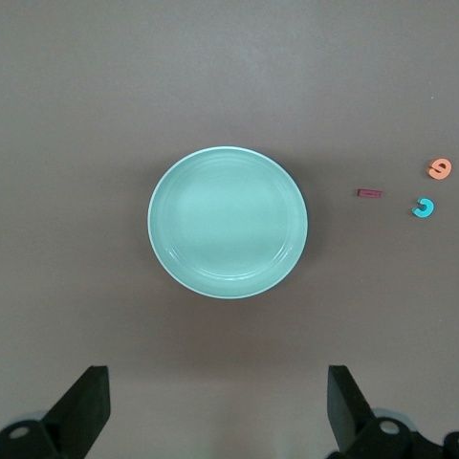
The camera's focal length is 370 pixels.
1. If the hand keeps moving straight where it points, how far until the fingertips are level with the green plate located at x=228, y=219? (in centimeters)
31.8
